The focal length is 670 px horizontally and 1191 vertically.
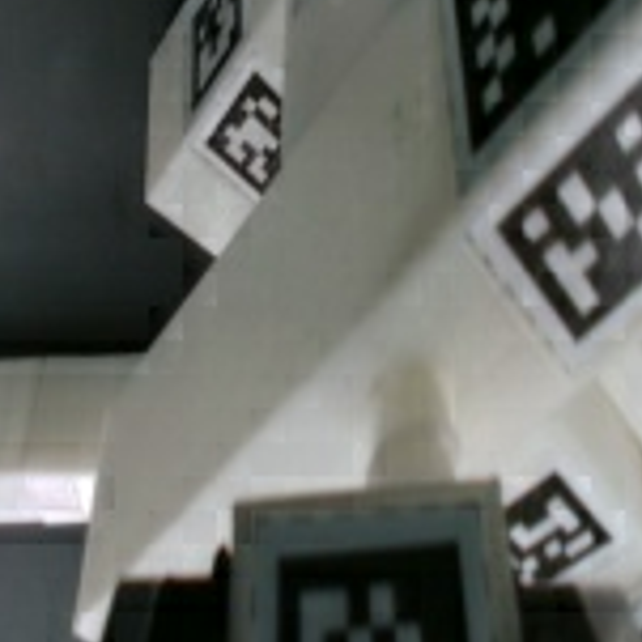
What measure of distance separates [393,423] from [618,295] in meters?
0.033

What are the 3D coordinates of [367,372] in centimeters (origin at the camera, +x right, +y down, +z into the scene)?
(0.7, 0.4, 10.0)

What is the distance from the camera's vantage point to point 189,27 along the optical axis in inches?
7.16

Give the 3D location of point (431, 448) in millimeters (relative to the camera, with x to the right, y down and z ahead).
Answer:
(16, 10, 96)

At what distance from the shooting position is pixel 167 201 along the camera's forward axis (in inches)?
7.12

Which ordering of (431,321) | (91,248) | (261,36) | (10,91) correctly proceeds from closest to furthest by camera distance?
1. (431,321)
2. (261,36)
3. (10,91)
4. (91,248)

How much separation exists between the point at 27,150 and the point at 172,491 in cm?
12.8

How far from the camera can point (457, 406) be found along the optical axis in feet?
0.338

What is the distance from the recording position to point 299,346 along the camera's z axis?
4.13 inches

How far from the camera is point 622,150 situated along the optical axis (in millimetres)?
82

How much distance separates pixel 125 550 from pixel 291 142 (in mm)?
54

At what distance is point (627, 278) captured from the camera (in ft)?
0.299

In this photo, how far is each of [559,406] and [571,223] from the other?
0.071ft

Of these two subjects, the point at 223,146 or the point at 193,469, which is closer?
the point at 193,469

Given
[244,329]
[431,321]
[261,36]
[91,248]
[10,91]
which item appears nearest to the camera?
[431,321]

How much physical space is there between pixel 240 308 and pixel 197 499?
0.020 meters

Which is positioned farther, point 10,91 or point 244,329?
point 10,91

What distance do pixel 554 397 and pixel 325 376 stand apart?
0.114 ft

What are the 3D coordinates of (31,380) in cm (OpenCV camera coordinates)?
(-11.0, 1.3, 25.9)

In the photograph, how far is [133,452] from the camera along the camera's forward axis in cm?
13.6

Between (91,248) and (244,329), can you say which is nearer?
(244,329)

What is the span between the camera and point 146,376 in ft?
0.456

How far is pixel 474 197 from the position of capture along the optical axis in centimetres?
8.7
